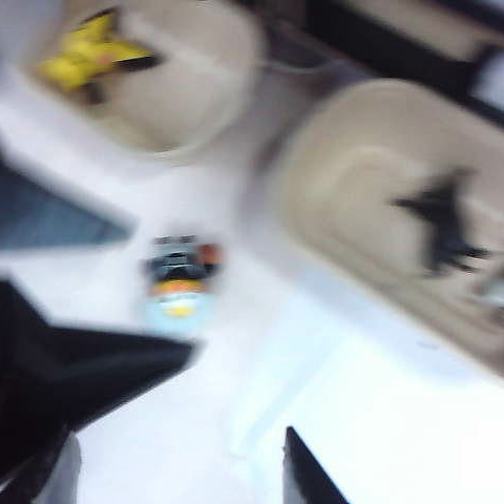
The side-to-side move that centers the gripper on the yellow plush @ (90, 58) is 97 mm to the left.
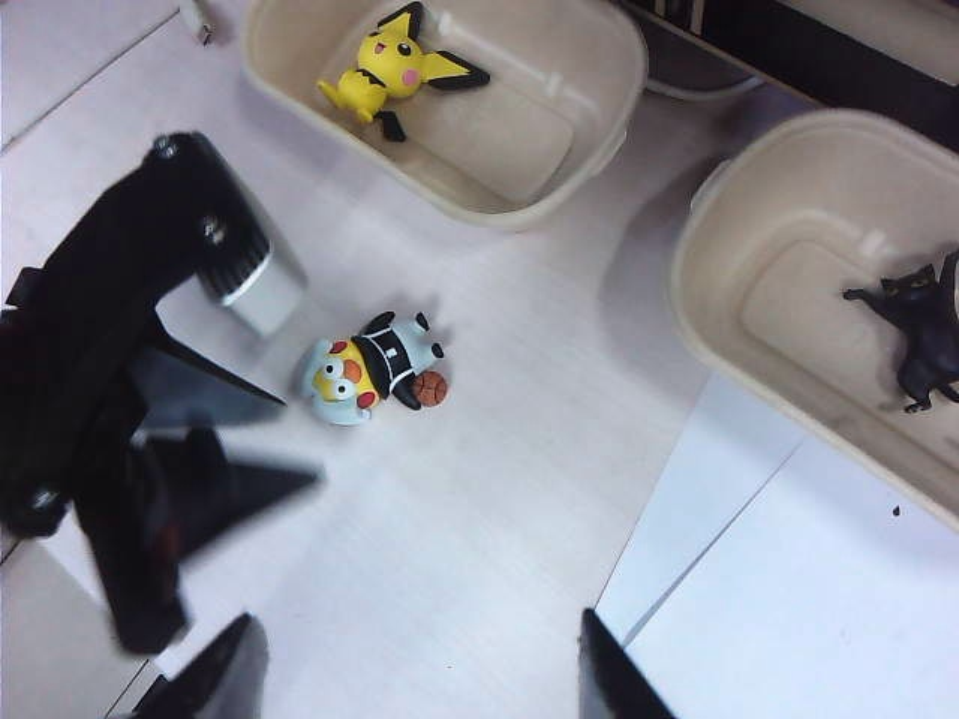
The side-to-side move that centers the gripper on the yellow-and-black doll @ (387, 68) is 47 mm to the left.
